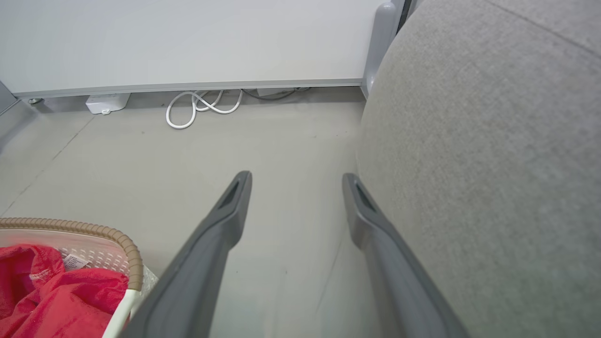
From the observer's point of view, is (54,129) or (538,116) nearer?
(538,116)

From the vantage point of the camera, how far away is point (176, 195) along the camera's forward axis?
1.438 ft

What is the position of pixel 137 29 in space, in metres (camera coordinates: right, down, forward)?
(-0.335, -0.287, 0.462)

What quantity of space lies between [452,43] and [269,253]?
1.126 feet

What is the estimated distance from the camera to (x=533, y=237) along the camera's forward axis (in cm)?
8.2

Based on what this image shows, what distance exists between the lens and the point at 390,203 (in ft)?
0.656

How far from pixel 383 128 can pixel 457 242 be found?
0.136 metres

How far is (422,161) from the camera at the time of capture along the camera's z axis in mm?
155

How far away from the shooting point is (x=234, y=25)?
465 millimetres

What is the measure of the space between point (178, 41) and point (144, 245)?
0.416 meters

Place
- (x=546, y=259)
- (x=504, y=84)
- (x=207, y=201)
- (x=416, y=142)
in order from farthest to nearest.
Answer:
1. (x=207, y=201)
2. (x=416, y=142)
3. (x=504, y=84)
4. (x=546, y=259)

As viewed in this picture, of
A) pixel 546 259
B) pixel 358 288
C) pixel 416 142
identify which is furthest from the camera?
pixel 358 288

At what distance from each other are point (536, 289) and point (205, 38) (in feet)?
1.932

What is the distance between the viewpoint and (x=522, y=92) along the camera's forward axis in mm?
99

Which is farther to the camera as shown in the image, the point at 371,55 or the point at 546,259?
the point at 371,55

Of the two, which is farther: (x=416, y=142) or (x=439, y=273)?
(x=416, y=142)

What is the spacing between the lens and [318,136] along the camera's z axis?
544 mm

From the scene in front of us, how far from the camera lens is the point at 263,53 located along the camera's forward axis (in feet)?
1.676

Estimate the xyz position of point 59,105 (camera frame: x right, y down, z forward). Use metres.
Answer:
(-0.708, -0.183, 0.645)

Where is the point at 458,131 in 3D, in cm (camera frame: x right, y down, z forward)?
(8.9, -2.0, 12.7)

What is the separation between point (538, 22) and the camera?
106 mm

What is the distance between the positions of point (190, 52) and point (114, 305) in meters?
0.485

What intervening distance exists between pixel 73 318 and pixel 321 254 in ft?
0.989
